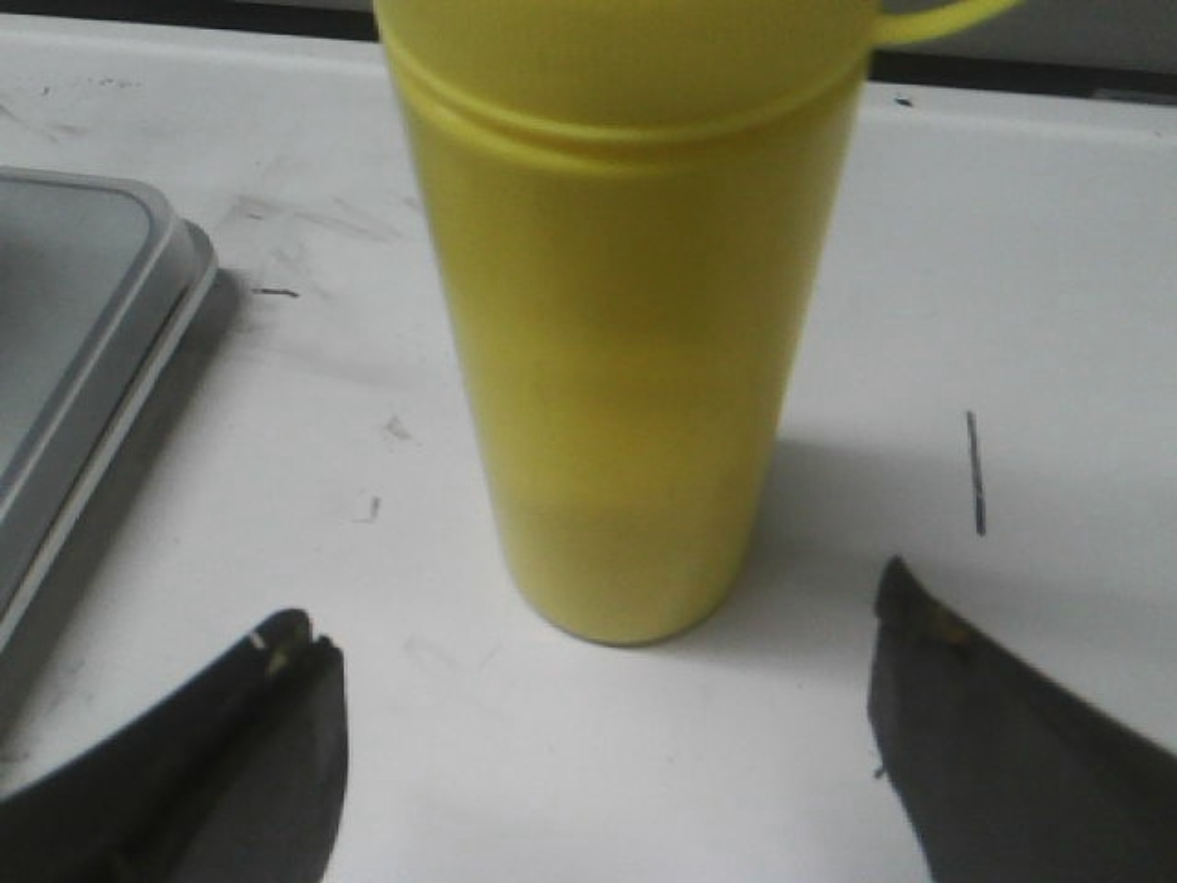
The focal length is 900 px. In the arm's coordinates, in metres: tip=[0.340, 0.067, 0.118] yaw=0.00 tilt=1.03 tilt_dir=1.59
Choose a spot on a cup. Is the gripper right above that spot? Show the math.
Cup: pixel (628, 160)
Going straight down, the gripper lands at: (620, 852)
Error right in the image ≈ 0.005 m
Error up in the image ≈ 0.041 m
Image right, in the arm's axes = (cos(yaw), sin(yaw)) = (cos(0.00), sin(0.00)) = (1.000, 0.000)
Image up, in the arm's axes = (-sin(yaw), cos(yaw)) = (0.000, 1.000)
Move = error right * image right + error up * image up = 0.005 * (1.000, 0.000) + 0.041 * (0.000, 1.000) = (0.005, 0.041) m
New position = tip + move = (0.340, 0.067) + (0.005, 0.041) = (0.345, 0.108) m
Distance to move = sqrt(0.005^2 + 0.041^2) = 0.041 m
Lined up (within 0.02 m)? 0.041 >= 0.02, so no
